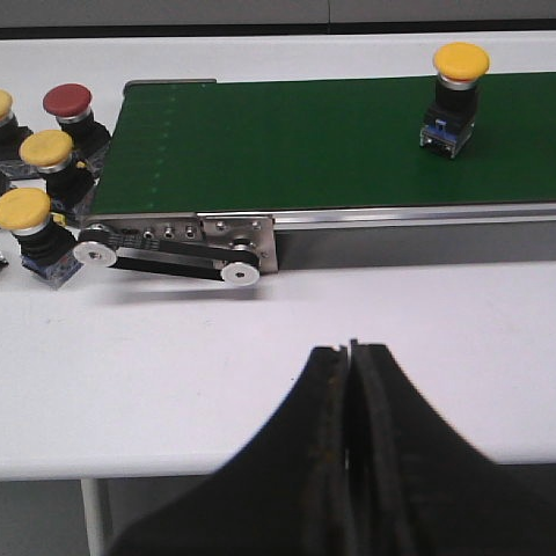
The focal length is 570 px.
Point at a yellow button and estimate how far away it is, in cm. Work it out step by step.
Location: (459, 60)
Edges: (433, 61), (489, 61)
Span in pixels = 489 − 433 = 56 px
Real span ≈ 3.8 cm
Distance = focal length × real span / span in pixels = 570 × 3.8 / 56 = 38.7 cm
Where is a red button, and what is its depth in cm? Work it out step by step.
Location: (68, 99)
Edges: (43, 100), (90, 100)
Span in pixels = 90 − 43 = 47 px
Real span ≈ 3.8 cm
Distance = focal length × real span / span in pixels = 570 × 3.8 / 47 = 46.1 cm
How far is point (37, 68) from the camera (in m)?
0.613
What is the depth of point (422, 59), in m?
0.624
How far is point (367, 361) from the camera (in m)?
0.110
